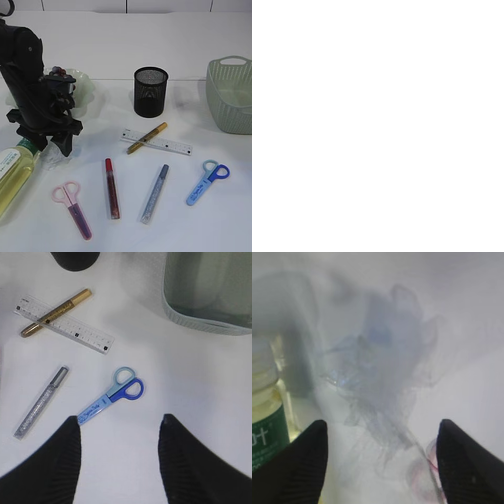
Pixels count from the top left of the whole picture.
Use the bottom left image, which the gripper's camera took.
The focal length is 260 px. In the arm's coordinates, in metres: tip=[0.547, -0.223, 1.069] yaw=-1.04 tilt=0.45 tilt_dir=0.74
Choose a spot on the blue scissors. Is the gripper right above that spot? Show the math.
Blue scissors: pixel (108, 399)
Going straight down, the gripper lands at: (133, 387)
Offset right in the image ≈ -0.036 m
Offset up in the image ≈ -0.018 m
Image right, in the arm's axes = (cos(yaw), sin(yaw)) = (cos(-1.04), sin(-1.04)) = (0.506, -0.862)
Image up, in the arm's axes = (-sin(yaw), cos(yaw)) = (0.862, 0.506)
Move = offset right * image right + offset up * image up = -0.036 * (0.506, -0.862) + (-0.018) * (0.862, 0.506) = (-0.034, 0.022) m
Target = tip + move = (0.547, -0.223) + (-0.034, 0.022) = (0.513, -0.201) m
Distance to move = sqrt((-0.034)^2 + 0.022^2) = 0.040 m
Lined up (within 0.02 m)? 0.040 >= 0.02, so no
